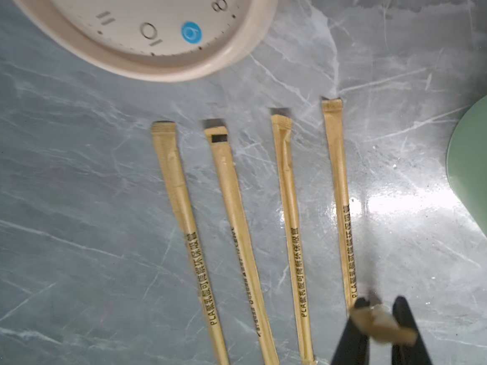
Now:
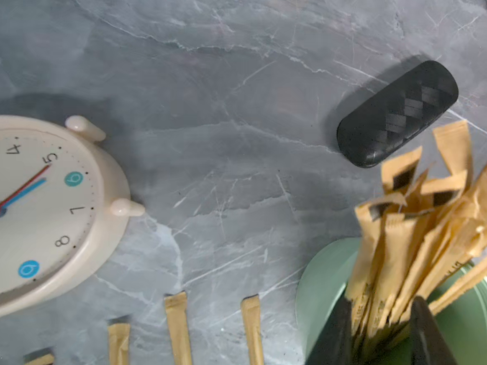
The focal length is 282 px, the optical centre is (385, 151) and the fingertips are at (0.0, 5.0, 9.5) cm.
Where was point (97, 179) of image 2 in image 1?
out of view
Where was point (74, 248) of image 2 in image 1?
[235, 19]
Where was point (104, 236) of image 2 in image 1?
[264, 10]
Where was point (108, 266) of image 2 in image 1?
[262, 49]
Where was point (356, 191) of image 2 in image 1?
out of view
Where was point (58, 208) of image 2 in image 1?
out of view
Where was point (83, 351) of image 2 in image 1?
[250, 131]
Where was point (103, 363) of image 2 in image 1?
[269, 146]
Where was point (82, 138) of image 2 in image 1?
out of view
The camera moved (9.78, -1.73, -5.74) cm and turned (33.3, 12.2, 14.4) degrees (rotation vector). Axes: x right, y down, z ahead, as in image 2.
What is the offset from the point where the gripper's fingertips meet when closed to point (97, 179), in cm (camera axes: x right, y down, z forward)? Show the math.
In image 1: out of view, so can't triangulate
Depth by eye ≈ 20.3 cm
Right of the camera = (x - centre x) * depth / focal length = (97 - 385) * 20.3 / 282 = -20.7 cm
Down from the camera = (y - centre y) * depth / focal length = (179 - 151) * 20.3 / 282 = 2.0 cm
Offset = (right, down, depth) - fingertips = (-20.7, 2.0, 20.3) - (0.0, 5.0, 9.5) = (-20.7, -3.0, 10.8) cm
Between the fingers? no
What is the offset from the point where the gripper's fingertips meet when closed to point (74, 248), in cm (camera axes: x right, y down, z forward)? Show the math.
In image 1: (235, 19)
Lens distortion: small
Without the rotation = (235, 19) rotated by (-33.3, -12.2, -14.4) degrees = (148, 237)
Disparity in x = 148 - 74 = 74 px
Pixels from centre = 148 - 385 = -237 px
Depth = (focal length * move right - pixels from centre * move ahead) / disparity = (282 * 9.78 - (-237) * (-5.74)) / 74 = (2757.96 - 1360.38) / 74 = 1397.58 / 74 = 18.9 cm
Right of the camera ≈ -20.9 cm
Down from the camera ≈ 6.2 cm
Offset = (right, down, depth) - fingertips = (-20.9, 6.2, 18.9) - (0.0, 5.0, 9.5) = (-20.9, 1.2, 9.4) cm
Between the fingers? no
